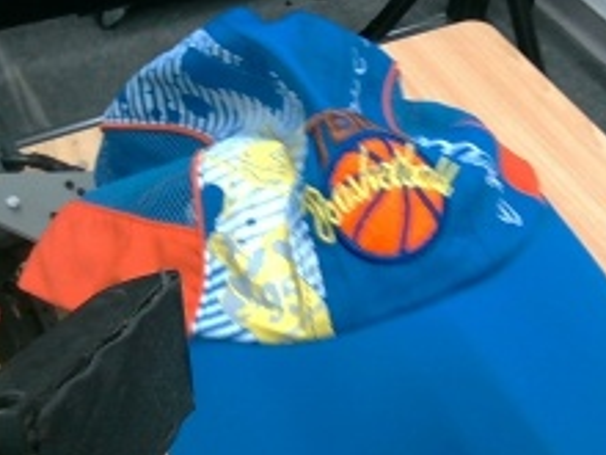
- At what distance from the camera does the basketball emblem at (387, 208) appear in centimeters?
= 15.4
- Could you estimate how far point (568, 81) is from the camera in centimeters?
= 157.3
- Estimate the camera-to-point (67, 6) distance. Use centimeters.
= 154.8
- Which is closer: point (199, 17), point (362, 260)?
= point (362, 260)
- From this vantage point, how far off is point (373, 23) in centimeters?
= 158.2
